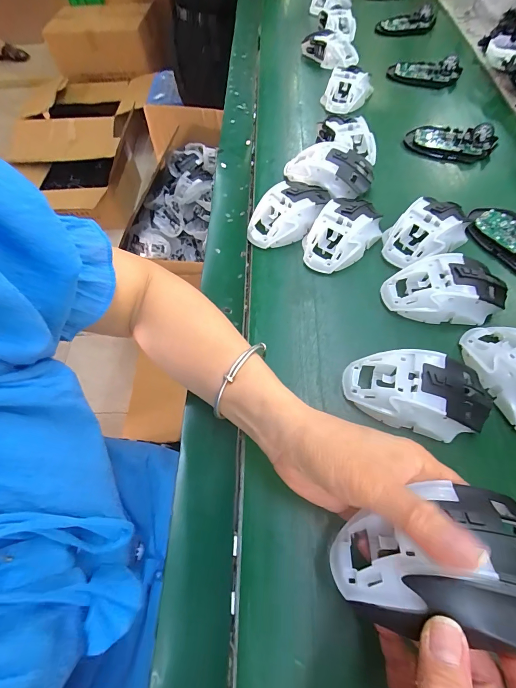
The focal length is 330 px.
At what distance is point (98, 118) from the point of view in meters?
1.54

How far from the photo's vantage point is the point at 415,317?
1.090 ft

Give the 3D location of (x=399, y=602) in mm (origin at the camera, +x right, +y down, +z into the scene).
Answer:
(70, 128, 164)

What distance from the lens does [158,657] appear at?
219 millimetres

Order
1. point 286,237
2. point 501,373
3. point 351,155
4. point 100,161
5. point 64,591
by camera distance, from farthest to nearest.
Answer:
point 100,161, point 351,155, point 286,237, point 501,373, point 64,591

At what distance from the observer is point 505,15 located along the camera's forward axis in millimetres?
626

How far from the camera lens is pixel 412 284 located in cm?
33.9

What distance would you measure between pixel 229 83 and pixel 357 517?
2.310 ft

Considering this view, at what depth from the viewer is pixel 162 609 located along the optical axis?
23.2 cm

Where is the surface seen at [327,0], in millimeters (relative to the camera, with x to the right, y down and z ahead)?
(142, -700, 679)

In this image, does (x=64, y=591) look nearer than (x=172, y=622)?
Yes

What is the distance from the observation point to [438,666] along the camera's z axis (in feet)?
0.46

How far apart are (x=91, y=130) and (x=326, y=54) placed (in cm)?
144.7

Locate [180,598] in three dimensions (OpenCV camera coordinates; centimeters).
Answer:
(-5.5, 18.0, 23.5)

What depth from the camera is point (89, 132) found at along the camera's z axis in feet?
5.24

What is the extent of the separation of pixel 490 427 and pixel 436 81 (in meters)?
0.59

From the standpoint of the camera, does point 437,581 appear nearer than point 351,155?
Yes

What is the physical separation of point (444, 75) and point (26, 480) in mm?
772

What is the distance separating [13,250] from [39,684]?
0.805 ft

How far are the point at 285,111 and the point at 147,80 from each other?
5.077 feet

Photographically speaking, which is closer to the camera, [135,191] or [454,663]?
[454,663]

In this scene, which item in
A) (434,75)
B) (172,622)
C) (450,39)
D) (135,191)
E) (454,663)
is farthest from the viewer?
(135,191)

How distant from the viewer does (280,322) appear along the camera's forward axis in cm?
34.9
